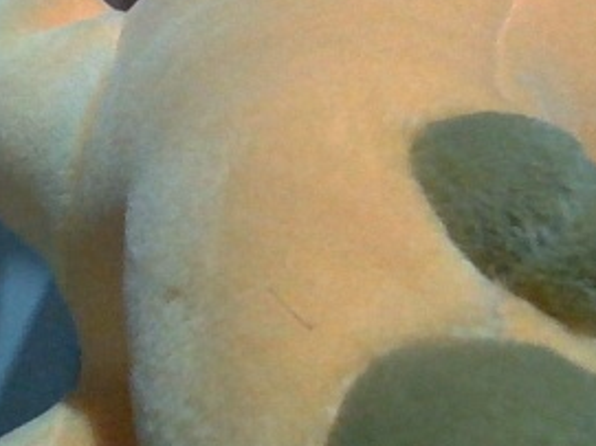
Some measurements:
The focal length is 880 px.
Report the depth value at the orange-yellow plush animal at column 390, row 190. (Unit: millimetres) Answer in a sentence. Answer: Looking through the camera, the orange-yellow plush animal at column 390, row 190 is about 72 mm away.
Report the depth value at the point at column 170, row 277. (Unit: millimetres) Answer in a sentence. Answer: Looking through the camera, the point at column 170, row 277 is about 76 mm away.
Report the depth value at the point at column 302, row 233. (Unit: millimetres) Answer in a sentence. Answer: Looking through the camera, the point at column 302, row 233 is about 70 mm away.
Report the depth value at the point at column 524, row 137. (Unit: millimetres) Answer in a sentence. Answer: Looking through the camera, the point at column 524, row 137 is about 74 mm away.
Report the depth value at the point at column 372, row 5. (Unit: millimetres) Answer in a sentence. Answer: Looking through the camera, the point at column 372, row 5 is about 97 mm away.
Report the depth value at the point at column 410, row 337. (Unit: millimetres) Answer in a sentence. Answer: Looking through the camera, the point at column 410, row 337 is about 66 mm away.
